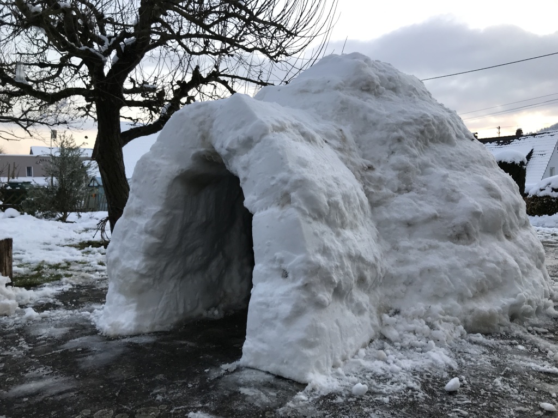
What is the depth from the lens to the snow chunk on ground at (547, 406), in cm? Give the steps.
Edges: (539, 406), (556, 408)
Physical span parallel to the image plane: about 8.7 cm
Span in the image = sqrt((556 - 539)^2 + (408 - 406)^2) = 17 px
Focal length: about 440 px
Distance = focal length * physical span / span in the image = 440 * 8.7 / 17 = 225.2 cm
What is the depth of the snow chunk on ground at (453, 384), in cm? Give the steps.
Edges: (445, 391), (458, 378)
Physical span parallel to the image plane: about 10.4 cm
Span in the image = sqrt((458 - 445)^2 + (391 - 378)^2) = 18 px
Distance = focal length * physical span / span in the image = 440 * 10.4 / 18 = 254.2 cm
